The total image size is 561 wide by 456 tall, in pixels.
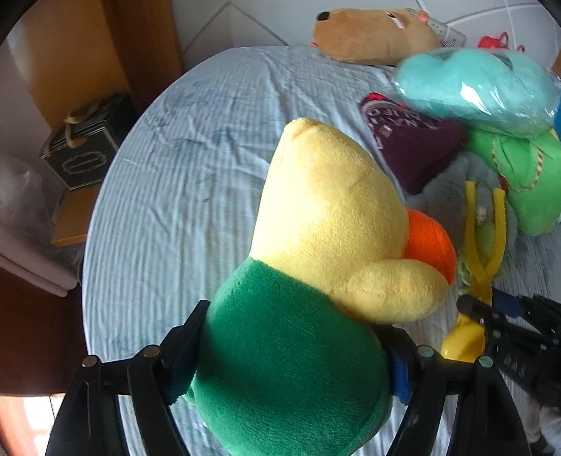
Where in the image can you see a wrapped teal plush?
[476,86]

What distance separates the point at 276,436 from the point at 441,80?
1.087 feet

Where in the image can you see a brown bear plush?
(374,33)

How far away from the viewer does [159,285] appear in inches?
7.36

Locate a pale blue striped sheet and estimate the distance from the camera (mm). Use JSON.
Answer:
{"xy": [173, 176], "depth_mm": 242}

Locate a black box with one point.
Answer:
[82,154]

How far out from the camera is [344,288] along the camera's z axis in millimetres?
83

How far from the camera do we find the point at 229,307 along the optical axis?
8.5 cm

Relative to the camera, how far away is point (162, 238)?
0.208m

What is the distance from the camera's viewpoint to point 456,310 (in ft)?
0.579

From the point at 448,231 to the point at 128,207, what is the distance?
0.333 m

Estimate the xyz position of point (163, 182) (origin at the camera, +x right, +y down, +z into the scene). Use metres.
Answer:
(-0.133, -0.054, 0.239)

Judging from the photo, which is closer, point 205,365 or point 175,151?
point 205,365

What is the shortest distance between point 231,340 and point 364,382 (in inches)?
2.07

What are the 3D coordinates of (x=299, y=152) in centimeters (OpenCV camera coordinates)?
(0.8, -3.1, 9.3)

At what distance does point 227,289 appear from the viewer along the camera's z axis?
9.1 centimetres

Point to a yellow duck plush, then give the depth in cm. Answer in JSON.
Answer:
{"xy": [324, 229], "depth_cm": 8.5}

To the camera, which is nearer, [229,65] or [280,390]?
[280,390]

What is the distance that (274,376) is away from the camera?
0.222ft

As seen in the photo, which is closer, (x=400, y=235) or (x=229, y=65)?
(x=400, y=235)

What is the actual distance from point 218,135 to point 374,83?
1.050 ft

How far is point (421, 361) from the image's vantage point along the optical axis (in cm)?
6.1

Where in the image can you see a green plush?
(532,176)
